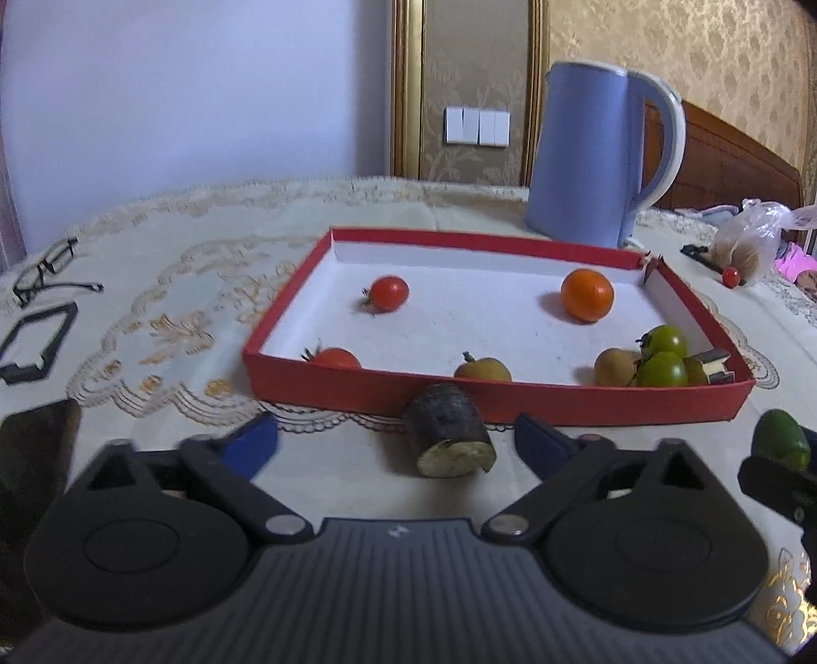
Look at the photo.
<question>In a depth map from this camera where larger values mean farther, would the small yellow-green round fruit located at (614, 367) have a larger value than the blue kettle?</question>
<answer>No</answer>
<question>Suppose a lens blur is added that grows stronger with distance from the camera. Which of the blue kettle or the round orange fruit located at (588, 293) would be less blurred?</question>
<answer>The round orange fruit</answer>
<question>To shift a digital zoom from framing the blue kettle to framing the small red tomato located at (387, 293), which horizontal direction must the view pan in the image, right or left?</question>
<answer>Left</answer>
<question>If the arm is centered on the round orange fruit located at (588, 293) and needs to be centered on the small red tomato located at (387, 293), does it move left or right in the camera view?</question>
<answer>Left</answer>
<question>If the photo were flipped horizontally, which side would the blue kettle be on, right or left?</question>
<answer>Left</answer>
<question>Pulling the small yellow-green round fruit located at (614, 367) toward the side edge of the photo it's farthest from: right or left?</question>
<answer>Left</answer>
